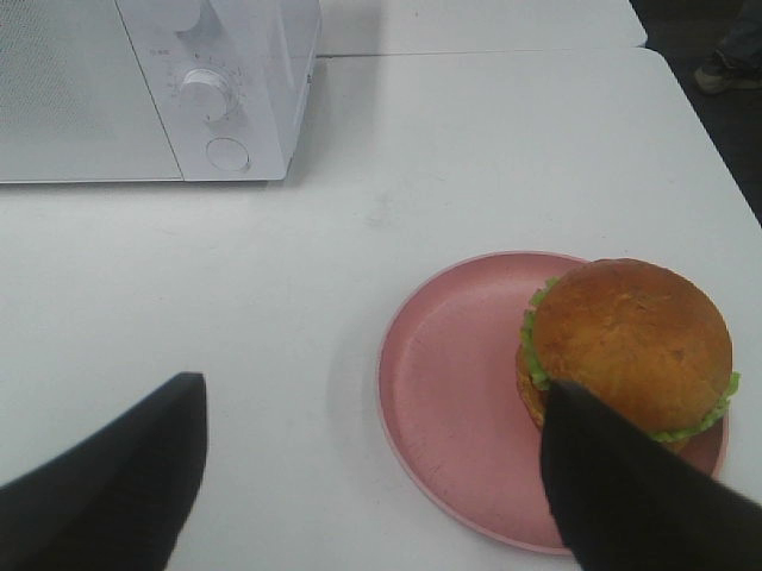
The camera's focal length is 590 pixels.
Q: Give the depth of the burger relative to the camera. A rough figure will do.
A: 29 centimeters.
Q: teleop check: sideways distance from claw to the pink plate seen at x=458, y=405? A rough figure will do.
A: 5 centimeters to the right.
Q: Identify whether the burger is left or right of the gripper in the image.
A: Right.
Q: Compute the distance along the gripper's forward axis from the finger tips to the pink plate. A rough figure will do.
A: 22 centimeters.
